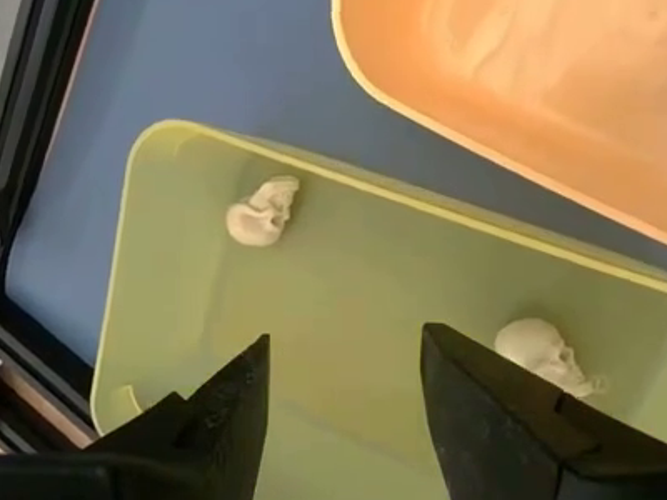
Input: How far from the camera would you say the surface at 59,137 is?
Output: Somewhere near 261 millimeters.
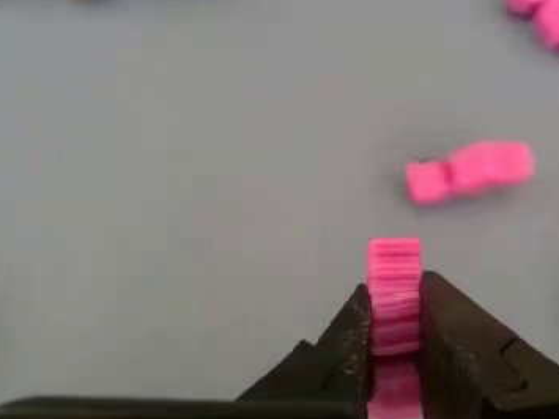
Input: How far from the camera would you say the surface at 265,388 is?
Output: Somewhere near 61 millimeters.
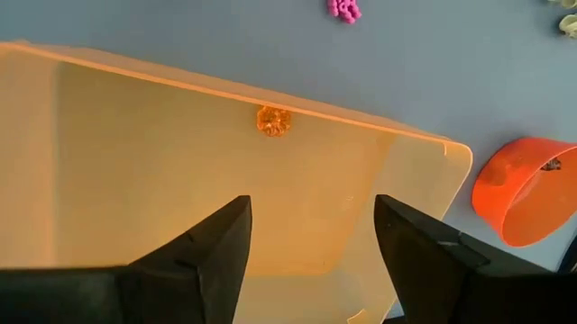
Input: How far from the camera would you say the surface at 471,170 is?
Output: Somewhere near 294 millimeters.
